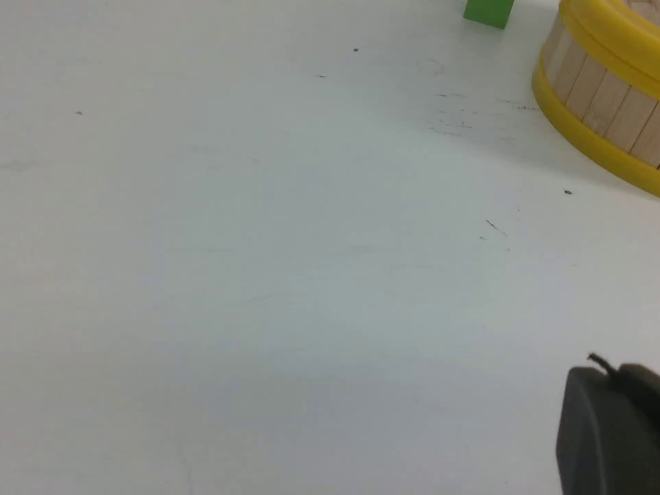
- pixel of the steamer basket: <651, 130>
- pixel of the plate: Not in the image.
